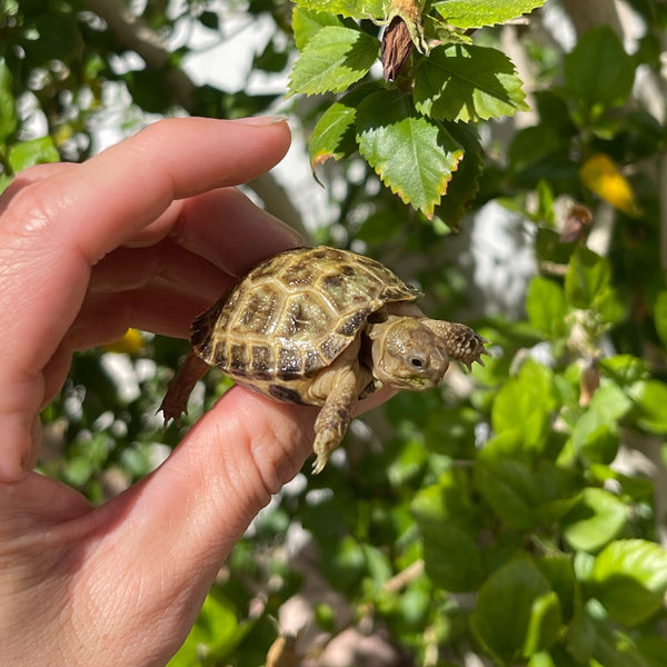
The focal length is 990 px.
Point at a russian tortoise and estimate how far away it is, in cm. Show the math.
Location: (322, 337)
Opposite edges: (193, 341), (483, 339)
Size in pixels = sqrt((483 - 193)**2 + (341 - 339)**2) = 290 px
Real size ~ 5.6 cm
Depth = focal length * real size / size in pixels = 990 * 5.6 / 290 = 19.1 cm
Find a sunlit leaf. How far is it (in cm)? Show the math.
Location: (406, 148)
Opposite edges: (368, 96), (441, 196)
Size in pixels = sqrt((441 - 368)**2 + (196 - 96)**2) = 124 px
Real size ~ 2.1 cm
Depth = focal length * real size / size in pixels = 990 * 2.1 / 124 = 16.8 cm
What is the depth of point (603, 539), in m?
0.201
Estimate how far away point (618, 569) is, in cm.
19.6
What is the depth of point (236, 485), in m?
0.194
